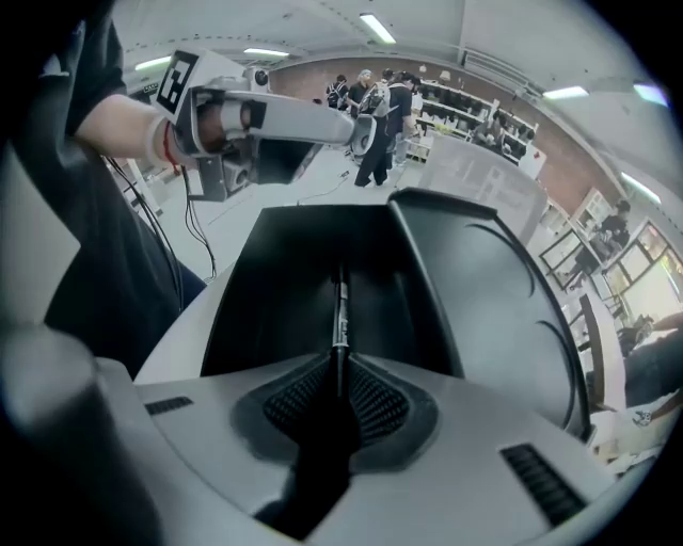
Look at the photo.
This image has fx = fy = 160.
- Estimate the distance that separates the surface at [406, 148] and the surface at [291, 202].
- The Euclidean distance from the surface at [406, 148] to the surface at [291, 202] measures 8.3 feet.
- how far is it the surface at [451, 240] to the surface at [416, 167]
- As the crow flies, the surface at [451, 240] to the surface at [416, 167] is 12.6 feet.
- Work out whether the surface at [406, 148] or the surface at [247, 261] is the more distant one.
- Looking at the surface at [406, 148] and the surface at [247, 261], the one further back is the surface at [406, 148].
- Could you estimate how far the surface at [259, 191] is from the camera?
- The camera depth at the surface at [259, 191] is 6.0 feet.
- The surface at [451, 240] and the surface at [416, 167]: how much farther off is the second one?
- From the camera, the surface at [416, 167] is more distant than the surface at [451, 240] by 9.1 feet.
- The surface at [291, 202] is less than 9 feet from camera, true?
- yes
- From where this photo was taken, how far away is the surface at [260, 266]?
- The camera depth at the surface at [260, 266] is 0.4 feet.
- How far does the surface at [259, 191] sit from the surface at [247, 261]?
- Measured point to point, the surface at [247, 261] and the surface at [259, 191] are 7.4 feet apart.
